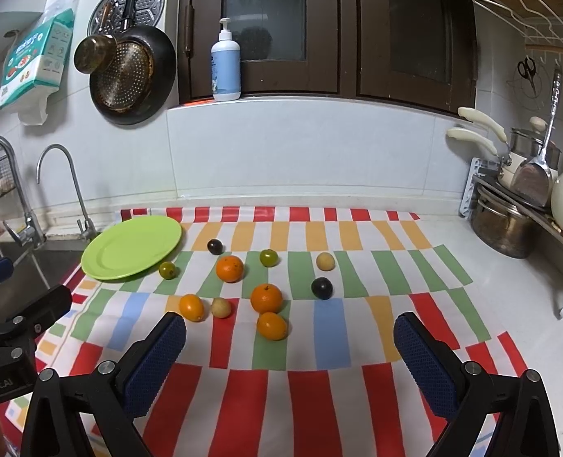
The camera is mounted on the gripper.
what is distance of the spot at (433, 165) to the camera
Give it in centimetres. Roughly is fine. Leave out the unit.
52
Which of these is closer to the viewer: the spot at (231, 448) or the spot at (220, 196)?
spot at (231, 448)
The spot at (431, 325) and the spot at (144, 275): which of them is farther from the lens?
spot at (144, 275)
